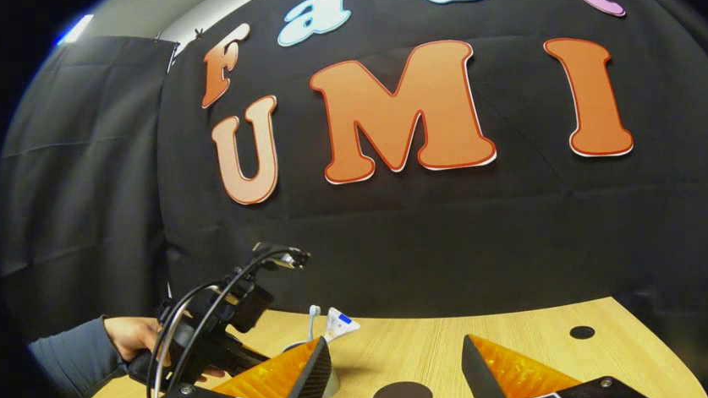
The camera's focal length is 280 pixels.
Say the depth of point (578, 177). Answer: The depth is 383 mm.
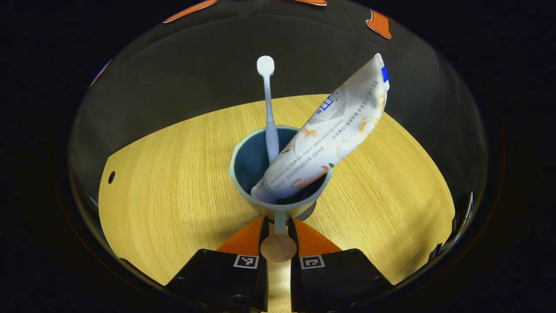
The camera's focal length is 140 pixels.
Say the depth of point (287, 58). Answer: The depth is 283 mm.
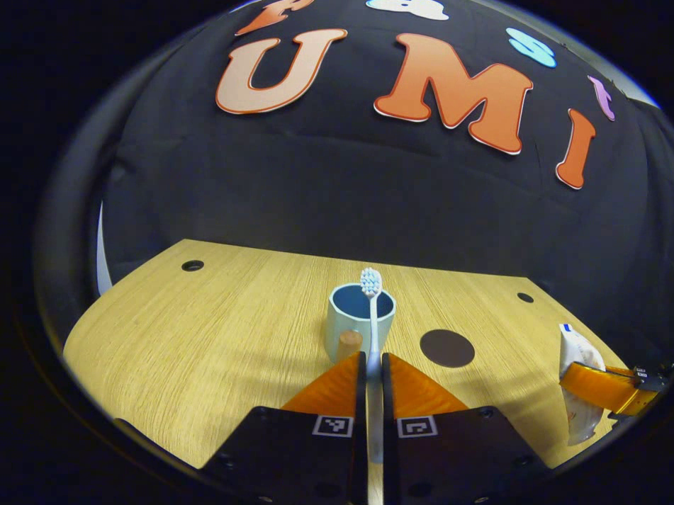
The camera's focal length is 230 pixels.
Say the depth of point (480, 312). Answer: The depth is 417 mm.
